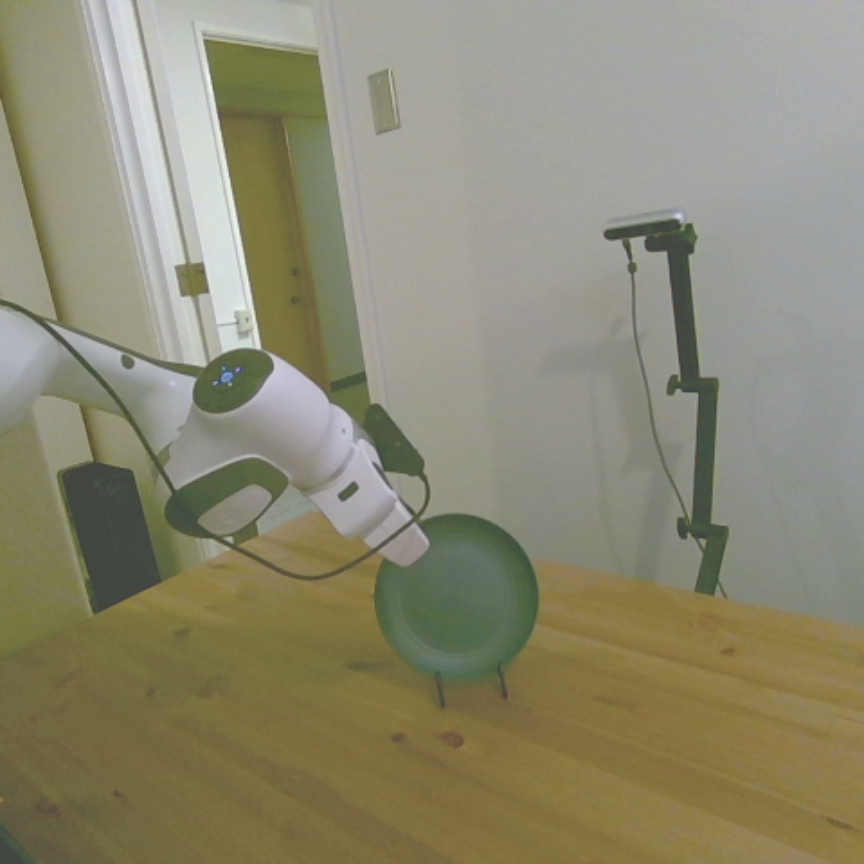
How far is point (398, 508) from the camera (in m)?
0.663
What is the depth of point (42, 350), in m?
0.501
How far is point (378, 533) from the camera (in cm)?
66.4
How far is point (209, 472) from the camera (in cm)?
59.1
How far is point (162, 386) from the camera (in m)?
0.653
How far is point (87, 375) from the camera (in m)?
0.597
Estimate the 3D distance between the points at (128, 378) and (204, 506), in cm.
13.9
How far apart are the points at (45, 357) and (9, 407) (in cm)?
5.1
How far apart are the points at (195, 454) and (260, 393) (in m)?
0.081
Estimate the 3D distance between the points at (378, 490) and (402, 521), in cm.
4.0
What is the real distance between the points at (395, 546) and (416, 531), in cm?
2.5
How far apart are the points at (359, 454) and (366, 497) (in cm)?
4.3
